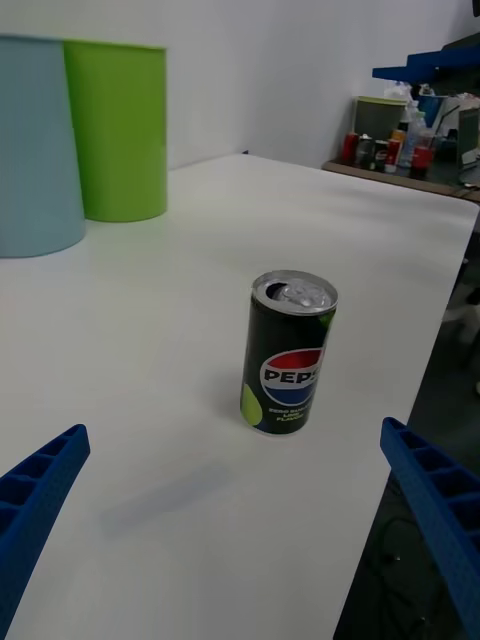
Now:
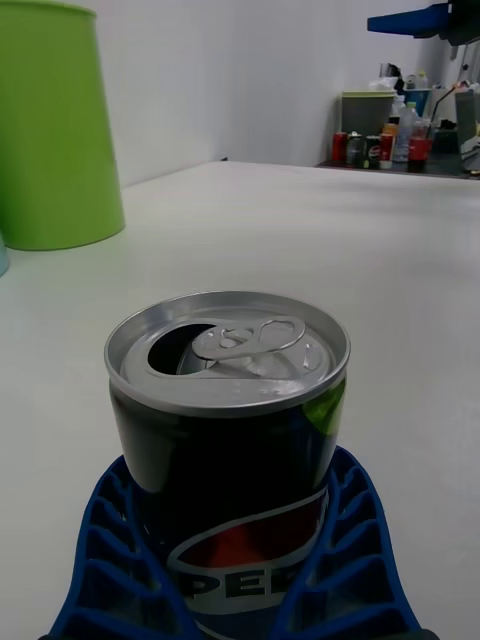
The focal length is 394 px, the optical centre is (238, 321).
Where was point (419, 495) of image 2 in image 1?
[345, 381]
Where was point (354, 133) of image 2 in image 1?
[365, 135]
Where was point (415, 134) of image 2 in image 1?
[420, 143]
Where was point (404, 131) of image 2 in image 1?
[411, 138]
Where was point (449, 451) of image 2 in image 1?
[367, 365]
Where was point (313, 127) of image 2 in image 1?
[328, 127]
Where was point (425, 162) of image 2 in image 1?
[426, 170]
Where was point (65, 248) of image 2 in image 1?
[124, 221]
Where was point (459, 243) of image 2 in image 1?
[418, 249]
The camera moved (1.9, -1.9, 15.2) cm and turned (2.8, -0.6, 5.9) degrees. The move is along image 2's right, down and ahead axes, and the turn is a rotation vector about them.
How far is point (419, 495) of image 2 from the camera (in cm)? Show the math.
Same point in image 1: (345, 381)
Lens distortion: small
Without the rotation = (345, 381) rotated by (-2.8, 0.6, -5.9) degrees = (357, 389)
Disparity in y = 389 - 495 = -106 px
Pixels from centre = 389 - 321 = 68 px
Depth = (focal length * move down - pixels from centre * move ahead) / disparity = (394 * (-1.9) - 68 * 15.2) / (-106) = (-748.6 - 1033.6) / (-106) = -1782.2 / (-106) = 16.8 cm
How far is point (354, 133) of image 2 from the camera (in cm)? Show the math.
Same point in image 1: (365, 135)
Lens distortion: small
Without the rotation = (365, 135) rotated by (-2.8, 0.6, -5.9) degrees = (348, 146)
Disparity in y = 146 - 133 = 13 px
Pixels from centre = 146 - 321 = -175 px
Depth = (focal length * move down - pixels from centre * move ahead) / disparity = (394 * (-1.9) - (-175) * 15.2) / 13 = (-748.6 - (-2660)) / 13 = 1911.4 / 13 = 147.0 cm
